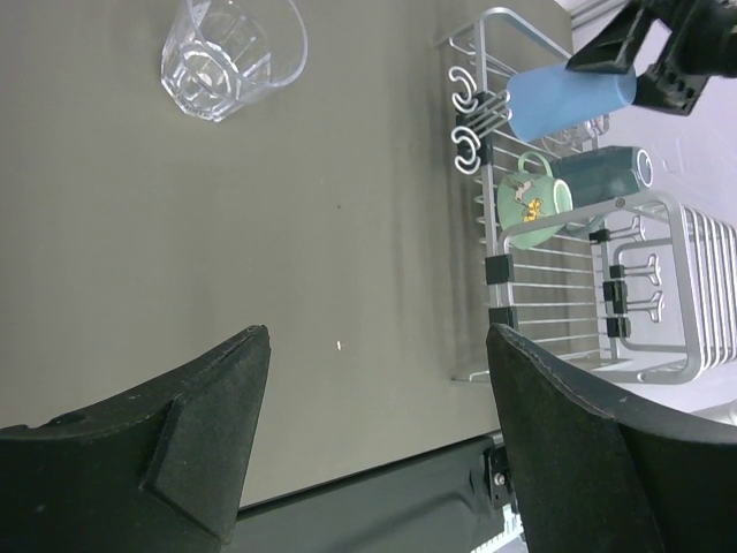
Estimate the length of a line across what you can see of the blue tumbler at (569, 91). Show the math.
Real size ≈ 7.1 cm
Edge pixels: (560, 64), (580, 122)
Size in pixels = √((580 − 560)² + (122 − 64)²) = 61 px
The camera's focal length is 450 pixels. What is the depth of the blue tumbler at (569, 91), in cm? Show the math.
Depth = focal length × real size ÷ size in pixels = 450 × 7.1 ÷ 61 = 52.4 cm
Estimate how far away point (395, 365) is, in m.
0.461
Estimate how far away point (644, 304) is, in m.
0.661
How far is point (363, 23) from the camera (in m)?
0.479
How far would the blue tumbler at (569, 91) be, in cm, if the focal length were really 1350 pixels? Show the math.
Depth = focal length × real size ÷ size in pixels = 1350 × 7.1 ÷ 61 = 157.1 cm
